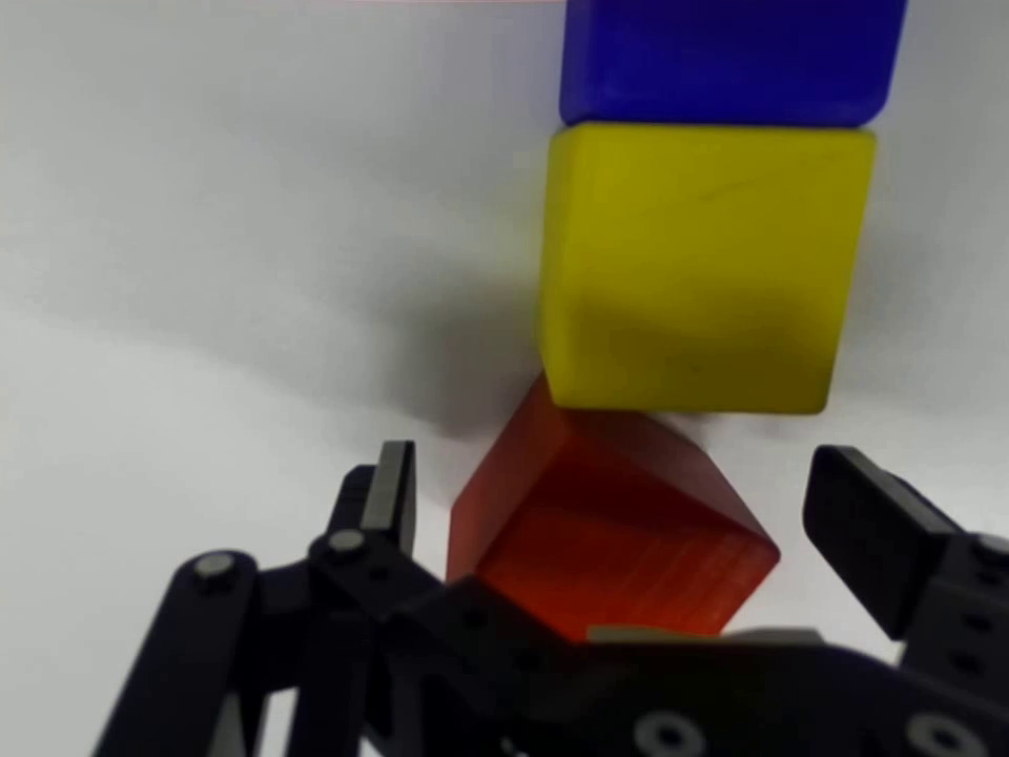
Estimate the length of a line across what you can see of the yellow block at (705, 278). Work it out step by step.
True size ~ 4.9 cm
Opposite edges: (701, 410), (710, 126)
Size in the image = sqrt((710 - 701)**2 + (410 - 126)**2) = 284 px
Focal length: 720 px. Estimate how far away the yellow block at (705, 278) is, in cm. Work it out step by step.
Depth = focal length * true size / size in the image = 720 * 4.9 / 284 = 12.4 cm
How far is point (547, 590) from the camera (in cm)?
14.4
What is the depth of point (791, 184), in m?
0.119
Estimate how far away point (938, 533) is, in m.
0.117
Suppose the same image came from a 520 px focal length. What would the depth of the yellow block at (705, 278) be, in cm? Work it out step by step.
Depth = focal length * true size / size in the image = 520 * 4.9 / 284 = 9.0 cm
